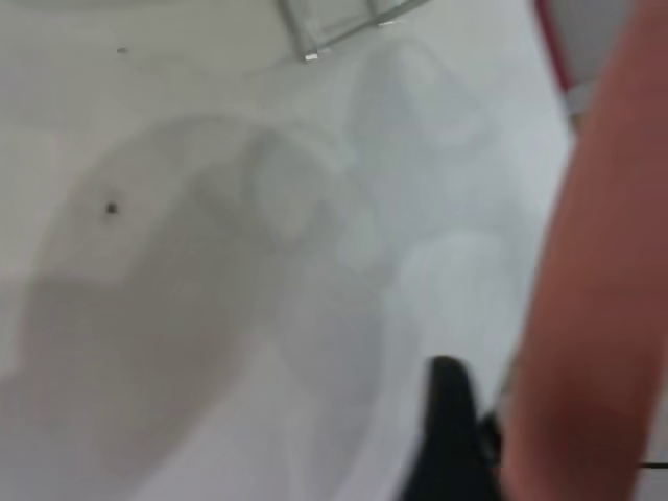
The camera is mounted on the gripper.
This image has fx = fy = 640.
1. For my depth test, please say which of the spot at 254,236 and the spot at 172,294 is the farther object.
spot at 254,236
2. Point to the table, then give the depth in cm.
209,261, 27.5 cm
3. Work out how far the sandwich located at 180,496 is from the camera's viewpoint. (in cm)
no sandwich visible
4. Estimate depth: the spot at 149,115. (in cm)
26.1
